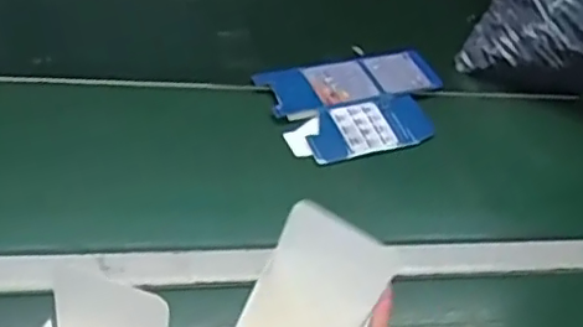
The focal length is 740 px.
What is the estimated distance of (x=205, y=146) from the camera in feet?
2.672

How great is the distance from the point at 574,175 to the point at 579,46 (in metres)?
0.207

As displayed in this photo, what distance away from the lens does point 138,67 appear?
87.1cm

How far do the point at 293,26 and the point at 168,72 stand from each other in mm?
183

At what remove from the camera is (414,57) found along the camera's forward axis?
3.137 ft

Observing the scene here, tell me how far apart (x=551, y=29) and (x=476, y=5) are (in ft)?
0.460

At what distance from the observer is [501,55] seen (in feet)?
3.088

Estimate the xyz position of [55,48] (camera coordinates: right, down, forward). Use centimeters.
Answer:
(-26.9, -13.0, 85.6)

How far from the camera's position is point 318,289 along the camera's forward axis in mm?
517

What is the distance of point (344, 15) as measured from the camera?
0.983 m

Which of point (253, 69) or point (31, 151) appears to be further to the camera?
point (253, 69)

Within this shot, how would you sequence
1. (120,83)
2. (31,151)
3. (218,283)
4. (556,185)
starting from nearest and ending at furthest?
(218,283), (31,151), (120,83), (556,185)

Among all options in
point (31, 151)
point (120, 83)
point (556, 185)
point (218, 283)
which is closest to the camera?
point (218, 283)

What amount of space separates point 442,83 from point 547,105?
163 mm

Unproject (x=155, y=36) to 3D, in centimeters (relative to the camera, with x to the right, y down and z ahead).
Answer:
(-16.3, -15.3, 90.1)

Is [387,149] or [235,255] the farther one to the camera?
[387,149]

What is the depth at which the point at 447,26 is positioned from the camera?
0.988 m

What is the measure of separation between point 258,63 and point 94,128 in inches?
8.62

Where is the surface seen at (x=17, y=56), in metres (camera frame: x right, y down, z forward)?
(-0.305, -0.120, 0.842)

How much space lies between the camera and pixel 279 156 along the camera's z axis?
81.6 cm

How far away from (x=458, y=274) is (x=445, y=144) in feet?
0.823

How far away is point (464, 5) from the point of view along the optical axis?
1.023 meters

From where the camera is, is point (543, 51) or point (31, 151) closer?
point (31, 151)
